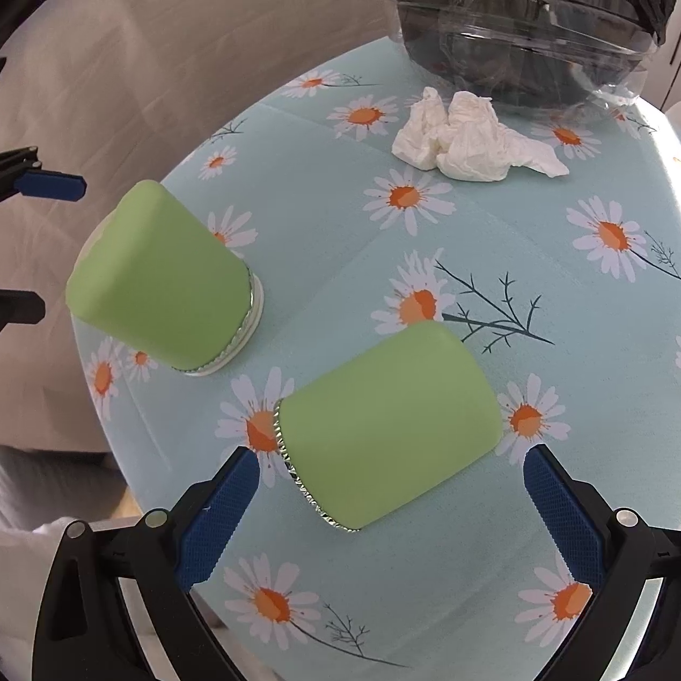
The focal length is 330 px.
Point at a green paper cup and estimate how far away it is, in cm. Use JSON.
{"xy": [380, 430], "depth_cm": 12.1}
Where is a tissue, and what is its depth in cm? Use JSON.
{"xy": [463, 141], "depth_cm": 15.2}
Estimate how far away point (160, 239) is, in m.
0.10
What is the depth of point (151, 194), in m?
0.09
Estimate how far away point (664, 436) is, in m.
0.13
